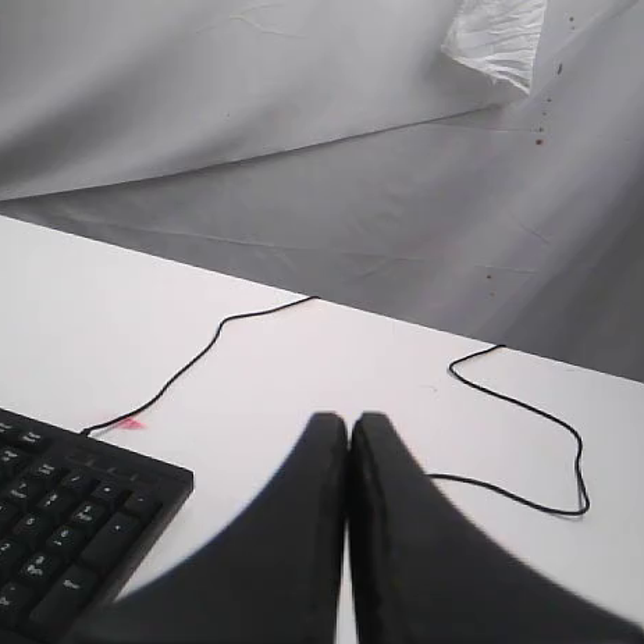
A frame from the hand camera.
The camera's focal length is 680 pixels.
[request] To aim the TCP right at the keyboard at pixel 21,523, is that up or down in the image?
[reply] down
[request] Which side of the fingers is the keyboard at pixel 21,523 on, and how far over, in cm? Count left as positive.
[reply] 15.7
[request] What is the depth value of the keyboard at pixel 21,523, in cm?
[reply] 34.2
